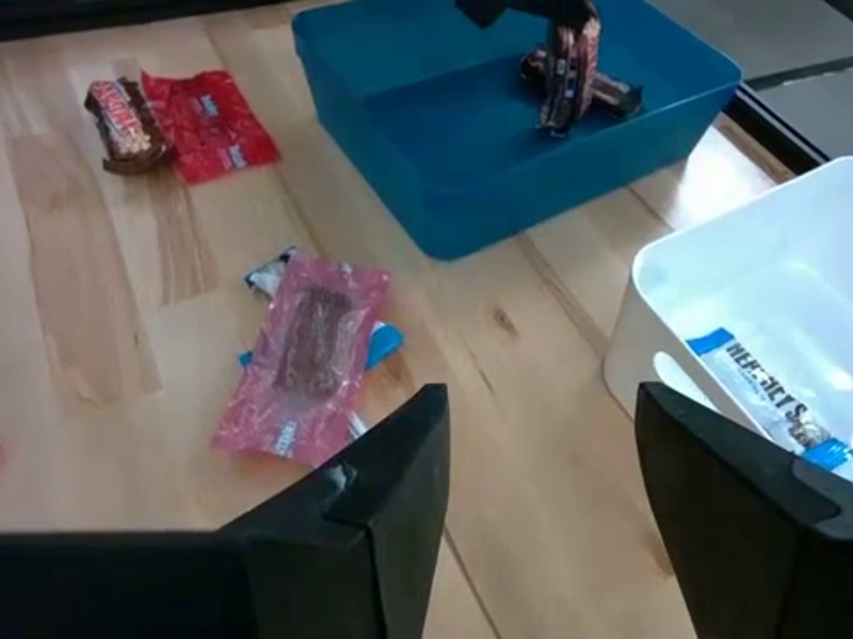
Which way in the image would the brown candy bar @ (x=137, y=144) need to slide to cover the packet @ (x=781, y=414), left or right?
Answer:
Right.
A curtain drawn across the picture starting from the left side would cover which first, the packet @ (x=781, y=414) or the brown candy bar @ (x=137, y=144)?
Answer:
The brown candy bar.
